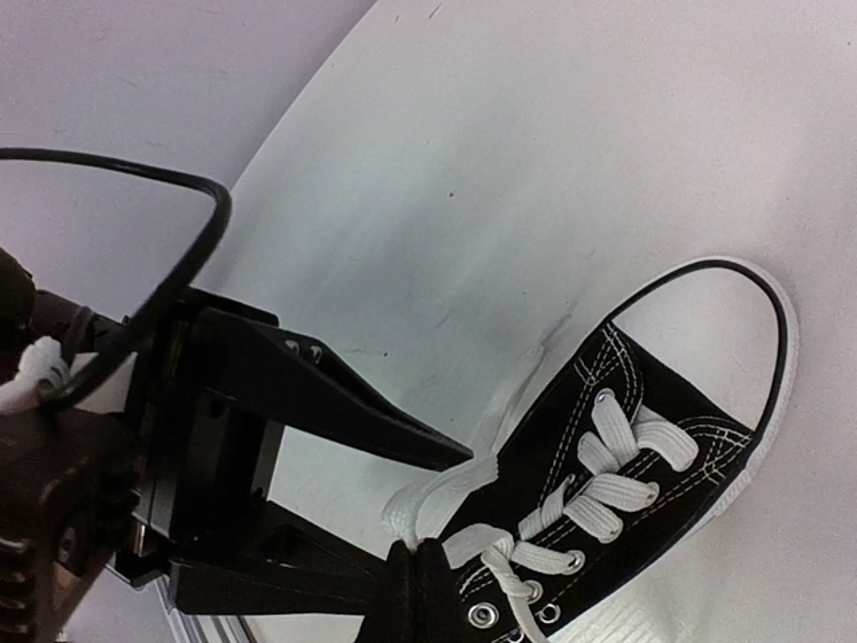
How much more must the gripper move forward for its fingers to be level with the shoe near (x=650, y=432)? 4.1 cm
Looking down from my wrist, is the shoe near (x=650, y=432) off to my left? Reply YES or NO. NO
